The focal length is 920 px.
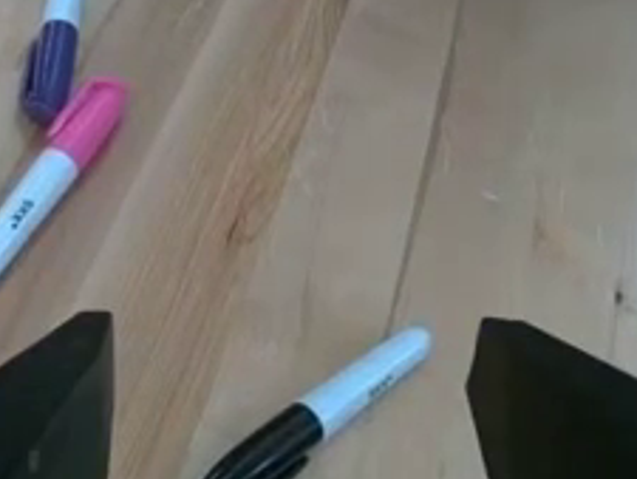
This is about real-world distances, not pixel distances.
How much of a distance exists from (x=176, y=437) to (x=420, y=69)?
7.20 inches

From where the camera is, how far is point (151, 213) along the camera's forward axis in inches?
10.74

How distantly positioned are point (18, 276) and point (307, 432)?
8.8 centimetres

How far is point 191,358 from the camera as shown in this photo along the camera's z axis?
0.251 metres

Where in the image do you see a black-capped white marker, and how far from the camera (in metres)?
(312, 423), 0.241 metres

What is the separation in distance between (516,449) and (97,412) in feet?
0.142

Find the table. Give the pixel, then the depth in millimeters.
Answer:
(293, 347), 266 millimeters

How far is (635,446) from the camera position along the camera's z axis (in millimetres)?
78

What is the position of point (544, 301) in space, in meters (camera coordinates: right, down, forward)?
(0.073, 0.020, 0.312)

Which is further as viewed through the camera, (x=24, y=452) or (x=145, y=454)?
(x=145, y=454)

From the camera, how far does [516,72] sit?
0.377m

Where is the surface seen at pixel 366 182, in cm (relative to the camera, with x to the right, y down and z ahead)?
(1.5, -1.9, 31.2)

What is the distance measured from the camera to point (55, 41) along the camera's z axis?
0.282 metres

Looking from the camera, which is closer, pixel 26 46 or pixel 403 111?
pixel 26 46

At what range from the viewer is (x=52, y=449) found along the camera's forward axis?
0.076 m

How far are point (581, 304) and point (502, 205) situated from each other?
1.68 inches

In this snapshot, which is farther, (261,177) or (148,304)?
(261,177)

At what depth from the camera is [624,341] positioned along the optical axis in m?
0.316

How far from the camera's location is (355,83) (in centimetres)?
33.8
